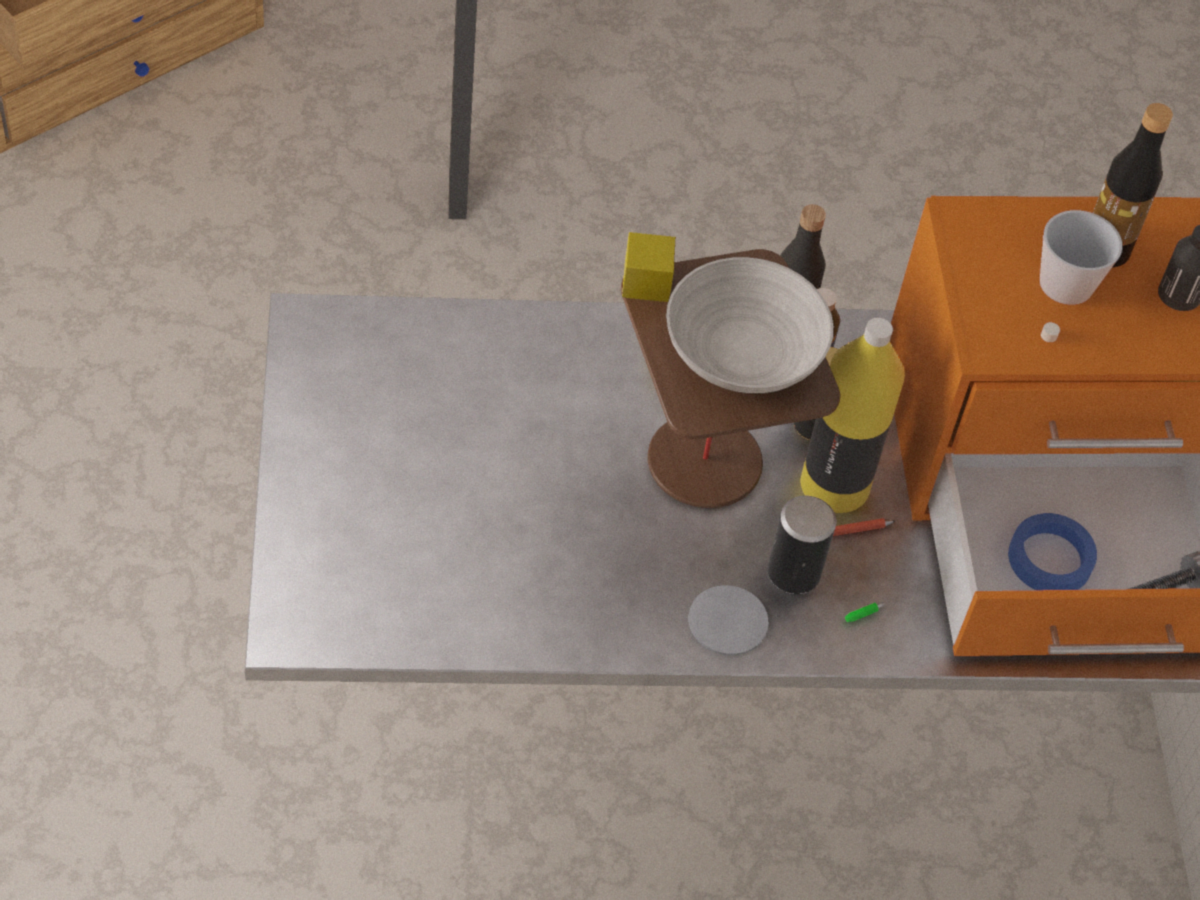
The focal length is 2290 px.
### Length of the straight line joining the block near (649, 267) and the coaster near (728, 620), in meters? Tell me briefly.
About 0.43 m.

### I'd like the distance from the camera to the coaster near (728, 620). (in meters) Tell me briefly.
Around 2.74 m.

### Report the depth value at the block near (649, 267). (in meters) Answer in a sentence.
It's about 2.66 m away.

### If I'm looking through this camera, how far away is the plug near (863, 611), in meters? Tell me briefly.
2.75 m, roughly.

### I'd like the distance from the camera to the bottle near (1134, 179). (in meters) Answer in a sentence.
It's about 2.61 m away.

